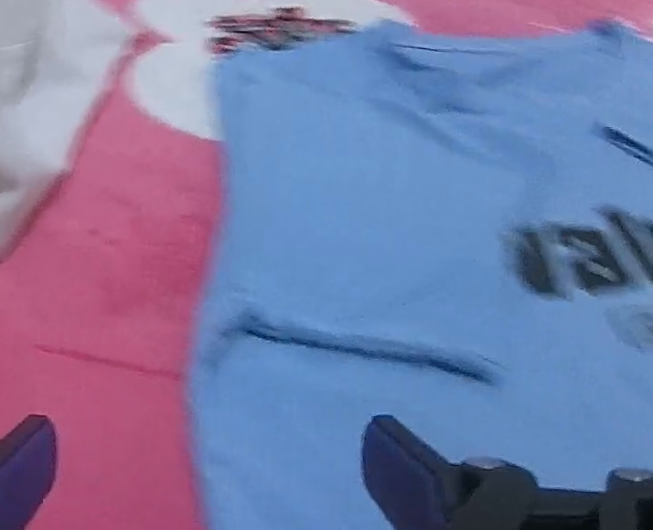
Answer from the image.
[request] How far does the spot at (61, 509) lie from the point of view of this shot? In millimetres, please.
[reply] 203 millimetres.
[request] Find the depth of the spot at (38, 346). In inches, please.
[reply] 9.7 inches.
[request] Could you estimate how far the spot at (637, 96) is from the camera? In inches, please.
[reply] 17.2 inches.
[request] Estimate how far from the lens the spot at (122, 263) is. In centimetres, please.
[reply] 28.3 centimetres.
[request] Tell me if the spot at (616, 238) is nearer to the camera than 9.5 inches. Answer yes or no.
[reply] No.
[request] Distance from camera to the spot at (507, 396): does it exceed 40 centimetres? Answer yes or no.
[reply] No.
